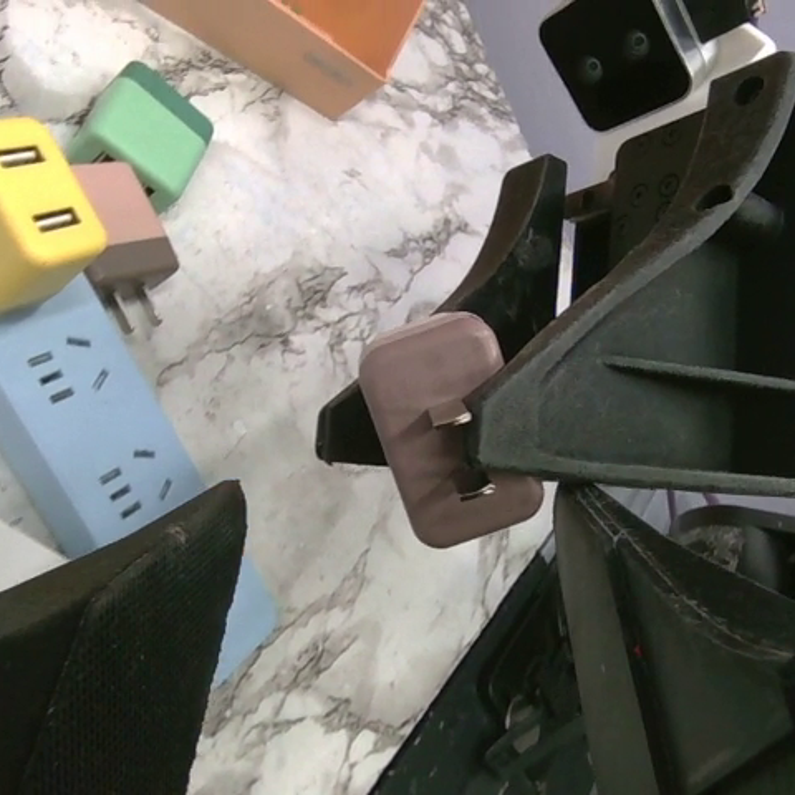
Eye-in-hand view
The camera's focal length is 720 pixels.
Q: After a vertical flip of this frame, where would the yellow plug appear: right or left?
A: left
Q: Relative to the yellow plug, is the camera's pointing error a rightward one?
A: yes
